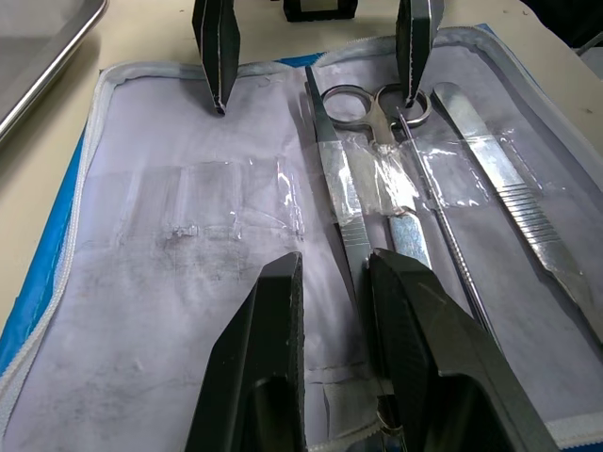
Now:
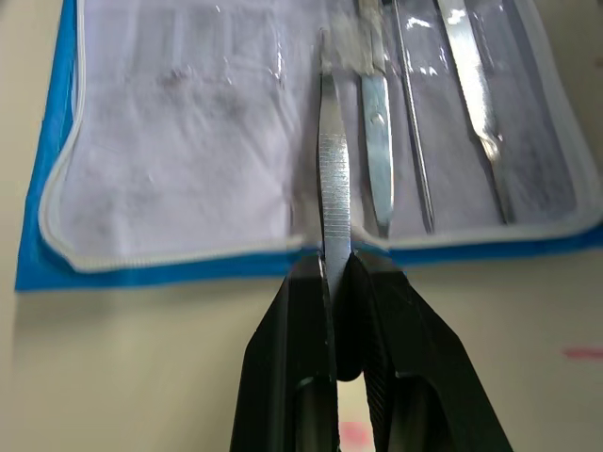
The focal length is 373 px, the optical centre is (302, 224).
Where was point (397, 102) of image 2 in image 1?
[436, 241]
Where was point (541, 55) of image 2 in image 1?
[593, 171]
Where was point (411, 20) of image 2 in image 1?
[433, 151]
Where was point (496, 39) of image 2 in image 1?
[534, 160]
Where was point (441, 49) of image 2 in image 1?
[475, 176]
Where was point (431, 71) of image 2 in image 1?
[470, 201]
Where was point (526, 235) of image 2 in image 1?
out of view
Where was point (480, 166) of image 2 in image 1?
[566, 312]
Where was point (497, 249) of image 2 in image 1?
out of view
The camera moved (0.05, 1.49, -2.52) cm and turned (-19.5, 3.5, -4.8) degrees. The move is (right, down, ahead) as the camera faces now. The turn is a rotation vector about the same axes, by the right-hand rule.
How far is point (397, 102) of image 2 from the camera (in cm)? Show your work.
Same point in image 1: (436, 241)
Lens distortion: small
Corrected for the turn = (436, 241) rotated by (19.5, -3.5, 4.8) degrees = (419, 123)
Disparity in x = 419 - 397 = 22 px
Pixels from centre = 419 - 302 = 117 px
Depth = (focal length * move right - pixels from centre * move ahead) / disparity = (373 * 0.05 - 117 * (-2.52)) / 22 = (18.65 - (-294.84)) / 22 = 313.49 / 22 = 14.2 cm
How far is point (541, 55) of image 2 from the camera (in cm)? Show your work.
Same point in image 1: (593, 171)
Lens distortion: small
Corrected for the turn = (593, 171) rotated by (19.5, -3.5, 4.8) degrees = (593, 62)
Disparity in x = 593 - 541 = 52 px
Pixels from centre = 593 - 302 = 291 px
Depth = (focal length * move right - pixels from centre * move ahead) / disparity = (373 * 0.05 - 291 * (-2.52)) / 52 = (18.65 - (-733.32)) / 52 = 751.97 / 52 = 14.5 cm
